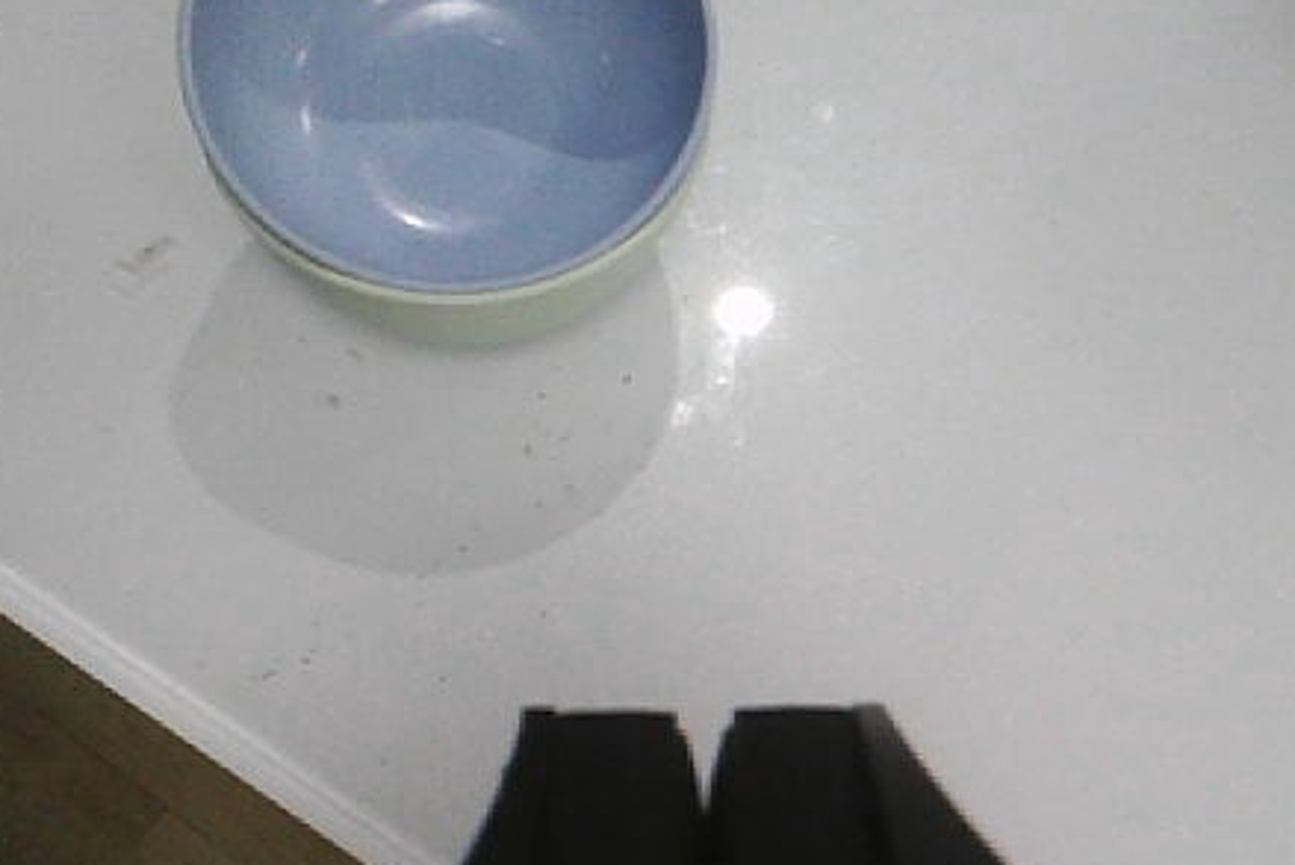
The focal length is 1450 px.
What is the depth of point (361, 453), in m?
0.40
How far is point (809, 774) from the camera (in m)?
0.10
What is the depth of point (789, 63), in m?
0.47
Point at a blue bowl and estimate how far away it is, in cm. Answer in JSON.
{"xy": [446, 45], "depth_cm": 42.2}
